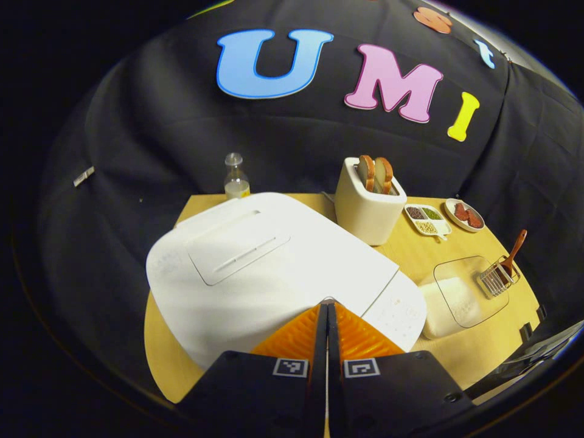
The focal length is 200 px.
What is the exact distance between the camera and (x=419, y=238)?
0.47 metres

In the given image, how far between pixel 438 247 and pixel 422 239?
0.192 feet

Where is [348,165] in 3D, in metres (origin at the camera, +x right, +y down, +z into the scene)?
(0.137, -0.154, 0.454)

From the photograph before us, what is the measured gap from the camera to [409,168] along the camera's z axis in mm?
654

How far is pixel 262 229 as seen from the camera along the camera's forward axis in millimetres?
222

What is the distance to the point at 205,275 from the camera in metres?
0.17

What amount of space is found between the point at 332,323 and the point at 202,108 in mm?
605

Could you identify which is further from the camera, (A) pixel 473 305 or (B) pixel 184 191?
(B) pixel 184 191

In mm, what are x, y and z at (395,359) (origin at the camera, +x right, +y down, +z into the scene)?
(41, 70, 54)

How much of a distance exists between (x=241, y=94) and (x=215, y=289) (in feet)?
1.73

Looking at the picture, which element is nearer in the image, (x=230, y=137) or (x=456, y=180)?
(x=230, y=137)

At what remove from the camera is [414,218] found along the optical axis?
1.733 feet

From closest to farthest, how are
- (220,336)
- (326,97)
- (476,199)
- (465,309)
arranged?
(220,336)
(465,309)
(326,97)
(476,199)

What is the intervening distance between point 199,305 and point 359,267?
0.16 m

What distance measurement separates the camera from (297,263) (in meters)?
0.18

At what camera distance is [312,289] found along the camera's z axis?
0.16 metres

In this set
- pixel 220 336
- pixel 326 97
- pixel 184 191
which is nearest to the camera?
pixel 220 336

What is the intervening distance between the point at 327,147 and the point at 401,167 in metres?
0.32

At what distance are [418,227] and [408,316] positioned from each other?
1.512 ft

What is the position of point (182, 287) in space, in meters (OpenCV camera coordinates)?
(-0.109, 0.072, 0.156)

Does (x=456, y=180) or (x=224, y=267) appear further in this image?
(x=456, y=180)

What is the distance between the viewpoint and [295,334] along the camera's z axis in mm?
97

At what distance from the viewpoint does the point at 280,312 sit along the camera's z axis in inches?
5.60
